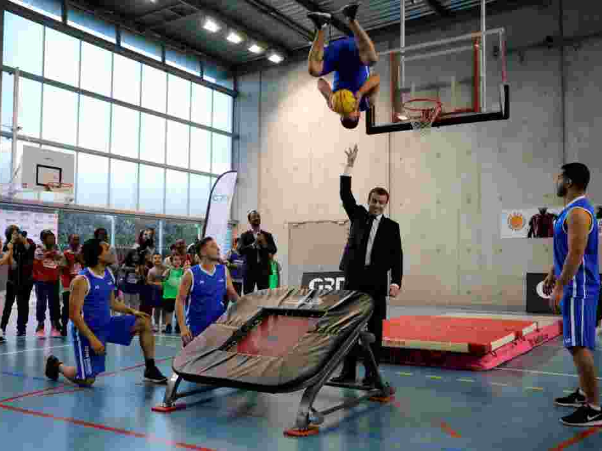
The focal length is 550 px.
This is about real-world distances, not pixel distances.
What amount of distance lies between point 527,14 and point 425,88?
23.7ft

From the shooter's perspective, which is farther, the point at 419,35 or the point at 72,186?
the point at 419,35

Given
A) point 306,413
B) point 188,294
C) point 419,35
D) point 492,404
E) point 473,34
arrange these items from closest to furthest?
point 306,413 < point 492,404 < point 188,294 < point 473,34 < point 419,35

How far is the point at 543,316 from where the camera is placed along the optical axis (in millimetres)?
9973

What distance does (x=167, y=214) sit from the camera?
672 inches

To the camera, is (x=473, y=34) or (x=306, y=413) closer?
(x=306, y=413)

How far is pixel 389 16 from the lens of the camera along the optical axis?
51.5 feet

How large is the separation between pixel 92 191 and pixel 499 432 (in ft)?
45.2

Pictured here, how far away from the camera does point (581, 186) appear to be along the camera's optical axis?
3.70 m

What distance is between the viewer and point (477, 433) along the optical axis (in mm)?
3408

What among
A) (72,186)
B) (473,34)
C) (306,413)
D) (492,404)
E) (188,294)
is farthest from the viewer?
(72,186)

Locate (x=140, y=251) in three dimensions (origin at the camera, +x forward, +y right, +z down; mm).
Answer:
(9208, -2666, 434)

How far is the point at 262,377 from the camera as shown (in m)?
3.51

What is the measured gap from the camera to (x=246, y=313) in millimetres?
4565

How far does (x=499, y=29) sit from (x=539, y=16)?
7.48m

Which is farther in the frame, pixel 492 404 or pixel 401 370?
pixel 401 370

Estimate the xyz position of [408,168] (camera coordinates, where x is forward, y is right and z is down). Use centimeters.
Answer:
(1610, 313, -166)

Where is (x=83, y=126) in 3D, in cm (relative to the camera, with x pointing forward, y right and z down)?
(1503, -588, -267)

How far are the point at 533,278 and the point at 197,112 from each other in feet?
38.3

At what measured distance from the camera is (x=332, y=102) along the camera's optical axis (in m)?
5.70

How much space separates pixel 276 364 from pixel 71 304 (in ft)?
6.72

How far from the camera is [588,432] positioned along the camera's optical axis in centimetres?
340

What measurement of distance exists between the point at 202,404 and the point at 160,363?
2043mm
